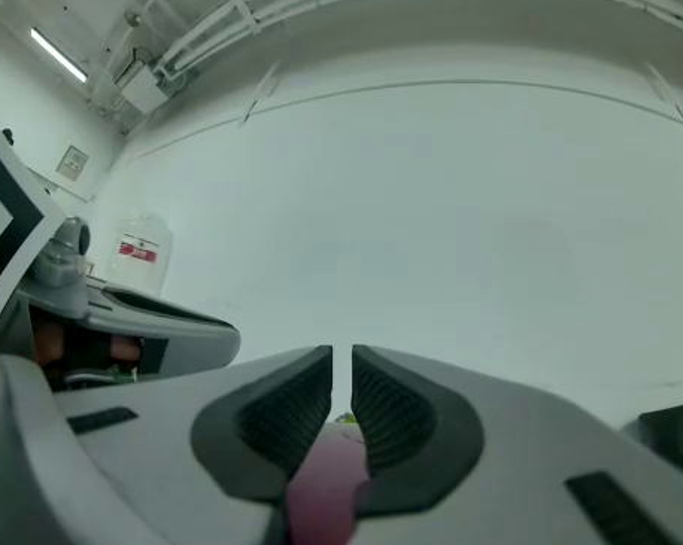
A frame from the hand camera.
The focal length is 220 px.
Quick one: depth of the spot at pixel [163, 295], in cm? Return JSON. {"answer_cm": 102.8}
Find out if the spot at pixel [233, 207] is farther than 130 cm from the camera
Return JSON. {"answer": false}
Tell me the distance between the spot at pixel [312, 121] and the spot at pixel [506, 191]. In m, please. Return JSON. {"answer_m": 0.911}
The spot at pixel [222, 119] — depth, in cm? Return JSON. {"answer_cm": 134.5}
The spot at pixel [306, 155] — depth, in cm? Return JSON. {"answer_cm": 88.9}
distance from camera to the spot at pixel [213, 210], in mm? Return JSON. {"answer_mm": 1033}
